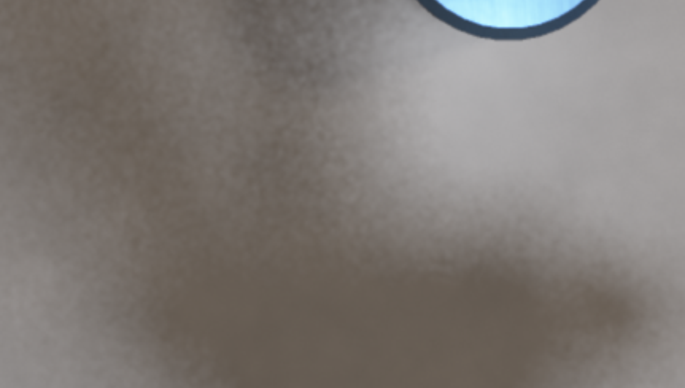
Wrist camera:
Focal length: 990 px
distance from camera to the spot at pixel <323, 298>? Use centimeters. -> about 42.2cm
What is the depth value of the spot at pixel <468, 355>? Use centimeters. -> about 42.2cm
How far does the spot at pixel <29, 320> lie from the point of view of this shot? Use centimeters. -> about 43.4cm
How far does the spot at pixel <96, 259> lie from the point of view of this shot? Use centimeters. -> about 42.7cm
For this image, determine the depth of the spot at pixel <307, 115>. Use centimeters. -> about 40.8cm
